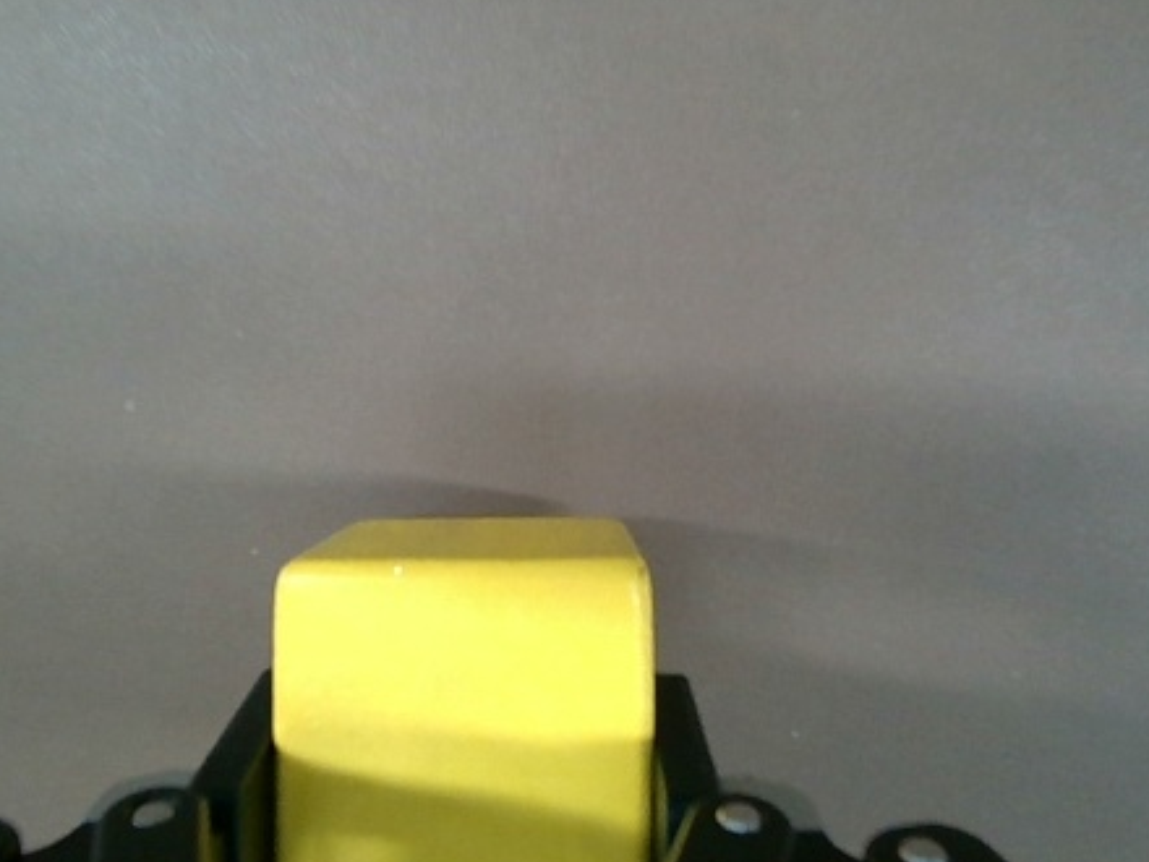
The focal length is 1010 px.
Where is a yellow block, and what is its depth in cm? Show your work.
Location: (463, 659)
Edges: (275, 727), (651, 727)
Span in pixels = 651 − 275 = 376 px
Physical span ≈ 5.0 cm
Depth = focal length × physical span / span in pixels = 1010 × 5.0 / 376 = 13.4 cm
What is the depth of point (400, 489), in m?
0.195
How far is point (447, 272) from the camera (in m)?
0.190
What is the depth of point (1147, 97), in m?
0.182
